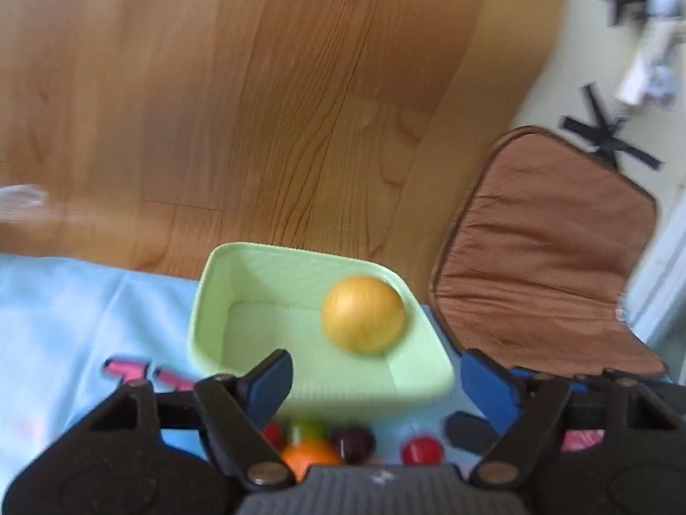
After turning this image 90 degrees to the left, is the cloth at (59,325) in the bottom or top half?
bottom
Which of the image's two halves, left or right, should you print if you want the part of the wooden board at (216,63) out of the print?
right
